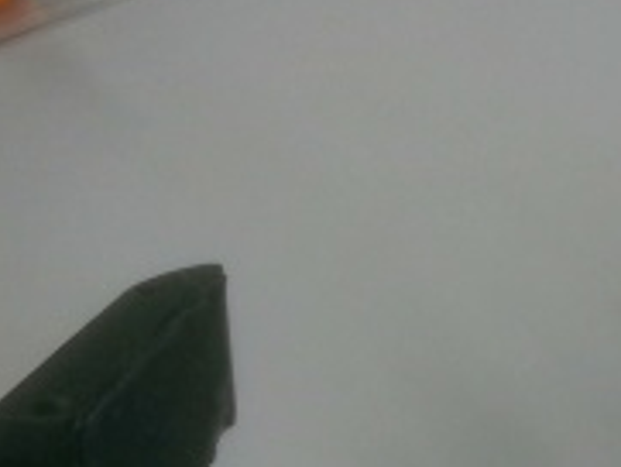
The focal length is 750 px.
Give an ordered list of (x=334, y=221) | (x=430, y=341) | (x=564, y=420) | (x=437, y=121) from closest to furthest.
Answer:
(x=564, y=420) → (x=430, y=341) → (x=334, y=221) → (x=437, y=121)

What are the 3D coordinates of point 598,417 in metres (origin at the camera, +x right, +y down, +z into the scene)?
(0.078, 0.050, 0.192)

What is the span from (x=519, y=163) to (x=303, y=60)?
0.105 metres

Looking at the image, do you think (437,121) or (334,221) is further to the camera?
(437,121)

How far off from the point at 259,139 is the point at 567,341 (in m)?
0.137

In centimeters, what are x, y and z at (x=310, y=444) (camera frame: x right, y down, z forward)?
(0.1, 5.7, 20.1)

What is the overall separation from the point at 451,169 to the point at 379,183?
2.6 centimetres

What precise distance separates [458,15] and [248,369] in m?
0.187

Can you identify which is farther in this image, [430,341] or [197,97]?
[197,97]

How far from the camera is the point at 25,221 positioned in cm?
27.4

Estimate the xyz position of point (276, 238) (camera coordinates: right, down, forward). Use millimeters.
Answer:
(-10, 2, 252)

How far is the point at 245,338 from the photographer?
22.8 cm

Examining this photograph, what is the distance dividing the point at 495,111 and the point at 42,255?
16.6 cm

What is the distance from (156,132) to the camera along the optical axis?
29.6cm

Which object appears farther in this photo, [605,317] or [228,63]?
[228,63]

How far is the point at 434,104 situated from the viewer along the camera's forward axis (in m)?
0.285

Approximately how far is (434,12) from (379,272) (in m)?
0.146

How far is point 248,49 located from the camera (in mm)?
324

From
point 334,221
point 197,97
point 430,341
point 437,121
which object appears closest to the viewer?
point 430,341

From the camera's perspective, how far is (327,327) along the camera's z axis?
22.5 centimetres

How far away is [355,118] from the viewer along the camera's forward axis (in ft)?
0.937

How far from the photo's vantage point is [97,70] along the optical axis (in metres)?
0.327

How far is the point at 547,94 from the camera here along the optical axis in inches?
11.02
